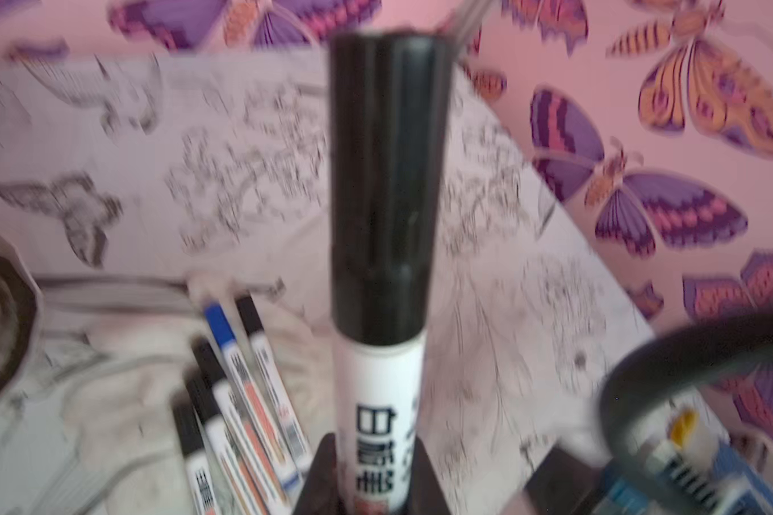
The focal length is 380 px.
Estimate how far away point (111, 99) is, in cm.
36.5
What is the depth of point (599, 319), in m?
0.512
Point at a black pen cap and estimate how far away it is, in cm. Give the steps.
Position in the image: (207, 360)
Edges: (197, 340), (217, 381)
Span in the image = √((217 - 197)² + (381 - 340)²) = 46 px
Physical span ≈ 3.3 cm
Depth = focal length × physical span / span in the image = 380 × 3.3 / 46 = 27.3 cm
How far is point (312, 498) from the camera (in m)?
0.064
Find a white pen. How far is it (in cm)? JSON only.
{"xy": [298, 445], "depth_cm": 28.2}
